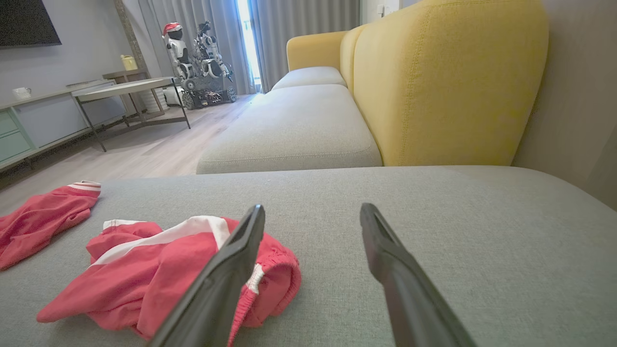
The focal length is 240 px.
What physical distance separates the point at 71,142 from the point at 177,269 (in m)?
3.038

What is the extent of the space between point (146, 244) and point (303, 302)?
0.187 m

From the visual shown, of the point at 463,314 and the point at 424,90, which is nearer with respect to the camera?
the point at 463,314

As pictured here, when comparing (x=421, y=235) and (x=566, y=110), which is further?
(x=566, y=110)

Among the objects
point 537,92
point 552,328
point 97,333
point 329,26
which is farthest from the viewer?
point 329,26

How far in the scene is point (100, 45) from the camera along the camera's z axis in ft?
8.267

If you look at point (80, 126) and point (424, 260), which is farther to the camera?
point (80, 126)

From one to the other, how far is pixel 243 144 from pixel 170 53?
3438 millimetres

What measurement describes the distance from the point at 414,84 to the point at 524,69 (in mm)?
219

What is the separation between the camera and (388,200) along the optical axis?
1.199ft

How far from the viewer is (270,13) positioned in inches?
124.79

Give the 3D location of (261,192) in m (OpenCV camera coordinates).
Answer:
(-0.084, -0.001, 0.421)

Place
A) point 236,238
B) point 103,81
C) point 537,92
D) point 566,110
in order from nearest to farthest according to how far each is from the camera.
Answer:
point 236,238 < point 566,110 < point 537,92 < point 103,81

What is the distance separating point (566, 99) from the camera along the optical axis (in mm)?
449

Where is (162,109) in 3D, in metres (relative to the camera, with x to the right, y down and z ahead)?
(-1.867, -1.059, 2.983)

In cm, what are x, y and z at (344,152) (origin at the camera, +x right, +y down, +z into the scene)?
(10.2, -11.5, 66.9)

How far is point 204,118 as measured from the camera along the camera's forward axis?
2581 millimetres

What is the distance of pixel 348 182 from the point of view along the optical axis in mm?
428

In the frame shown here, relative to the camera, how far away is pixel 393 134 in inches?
24.49

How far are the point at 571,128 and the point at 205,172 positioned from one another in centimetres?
87.0

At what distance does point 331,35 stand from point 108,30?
2578 millimetres

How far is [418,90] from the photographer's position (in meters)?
0.520

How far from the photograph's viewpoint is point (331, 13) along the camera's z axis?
3.128 meters
